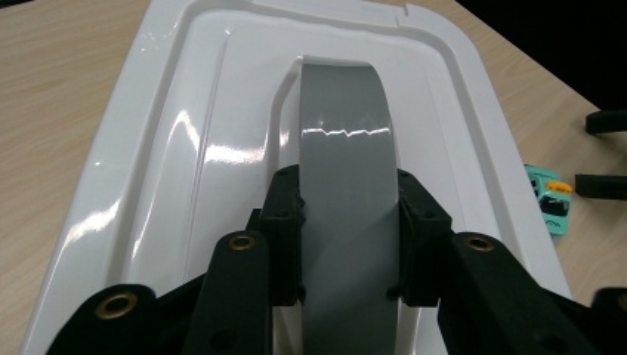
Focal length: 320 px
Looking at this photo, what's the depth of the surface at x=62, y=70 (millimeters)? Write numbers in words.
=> two hundred eighty-six millimetres
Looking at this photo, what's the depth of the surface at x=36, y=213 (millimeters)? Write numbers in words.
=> two hundred twenty-five millimetres
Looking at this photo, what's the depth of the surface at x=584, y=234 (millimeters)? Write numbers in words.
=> two hundred ninety millimetres
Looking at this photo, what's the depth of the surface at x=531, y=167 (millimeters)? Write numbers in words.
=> three hundred three millimetres
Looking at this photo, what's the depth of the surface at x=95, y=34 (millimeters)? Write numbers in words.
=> three hundred twelve millimetres
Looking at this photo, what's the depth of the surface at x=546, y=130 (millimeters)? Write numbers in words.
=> three hundred fifty millimetres
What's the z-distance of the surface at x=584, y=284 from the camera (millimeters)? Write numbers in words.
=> two hundred sixty-five millimetres
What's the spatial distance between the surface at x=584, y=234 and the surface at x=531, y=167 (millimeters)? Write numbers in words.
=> seventy-four millimetres
